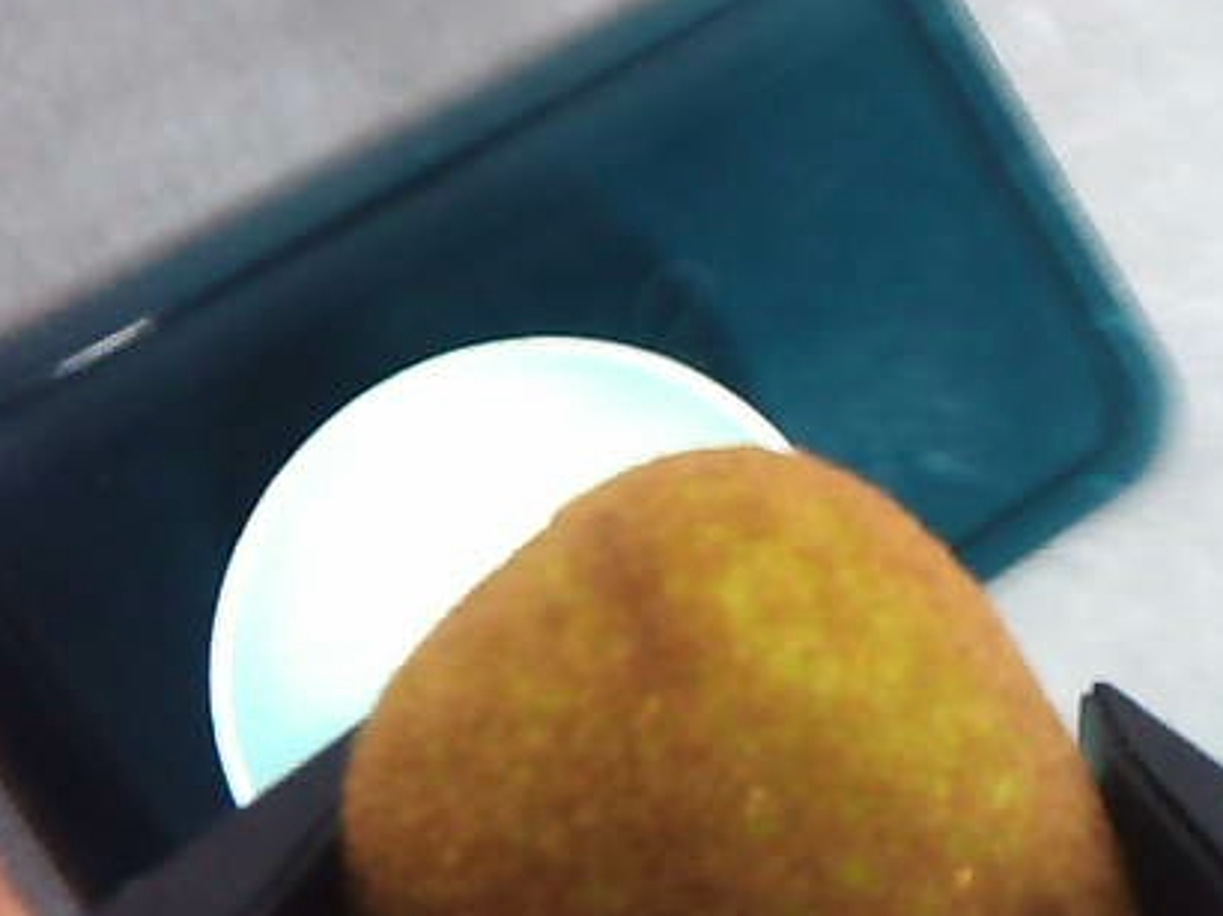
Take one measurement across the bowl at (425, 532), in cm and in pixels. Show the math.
Actual size ≈ 10.4 cm
Edges: (210, 661), (671, 358)
Size in pixels = sqrt((671 - 210)^2 + (661 - 358)^2) = 552 px
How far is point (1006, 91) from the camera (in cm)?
33.7
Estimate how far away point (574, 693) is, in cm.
8.7
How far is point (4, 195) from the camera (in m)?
0.299
